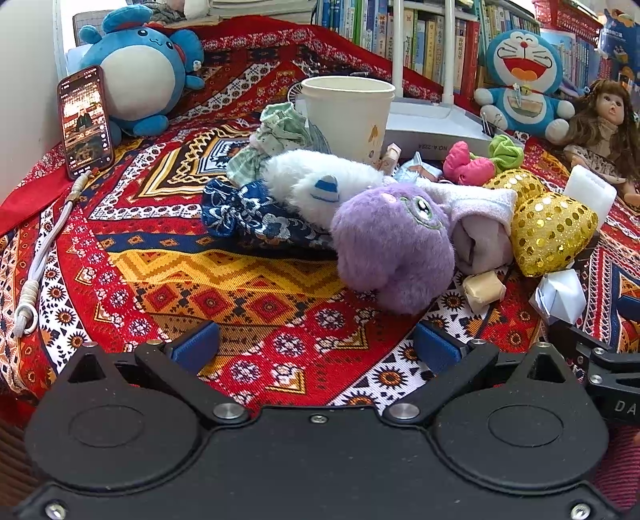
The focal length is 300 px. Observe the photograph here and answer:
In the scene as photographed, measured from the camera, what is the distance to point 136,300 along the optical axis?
6.48 inches

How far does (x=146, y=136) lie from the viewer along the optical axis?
0.419m

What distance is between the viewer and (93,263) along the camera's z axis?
0.189m

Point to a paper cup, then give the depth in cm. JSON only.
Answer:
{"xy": [347, 118], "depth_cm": 20.8}

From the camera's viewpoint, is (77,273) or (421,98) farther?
(421,98)

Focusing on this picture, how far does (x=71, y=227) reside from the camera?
0.737 feet

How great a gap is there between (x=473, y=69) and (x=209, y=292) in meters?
0.674

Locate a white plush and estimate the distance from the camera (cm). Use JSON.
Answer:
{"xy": [320, 188], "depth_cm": 16.0}

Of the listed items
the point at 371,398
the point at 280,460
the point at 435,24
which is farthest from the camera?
the point at 435,24

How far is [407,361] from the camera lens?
14.3 centimetres

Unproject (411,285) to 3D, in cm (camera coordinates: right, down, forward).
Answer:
(4.9, 1.7, 15.3)

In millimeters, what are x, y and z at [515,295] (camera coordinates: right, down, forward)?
(135, 30, 171)

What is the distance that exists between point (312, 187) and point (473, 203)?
9.9 cm

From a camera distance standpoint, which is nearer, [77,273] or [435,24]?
[77,273]

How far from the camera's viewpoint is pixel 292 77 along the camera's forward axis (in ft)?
1.600

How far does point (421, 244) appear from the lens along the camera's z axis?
5.89 inches

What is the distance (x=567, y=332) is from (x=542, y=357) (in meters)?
0.107

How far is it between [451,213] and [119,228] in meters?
0.265

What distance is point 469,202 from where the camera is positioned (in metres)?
0.167

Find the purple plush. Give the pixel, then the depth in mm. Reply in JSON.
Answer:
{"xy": [394, 244], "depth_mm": 143}
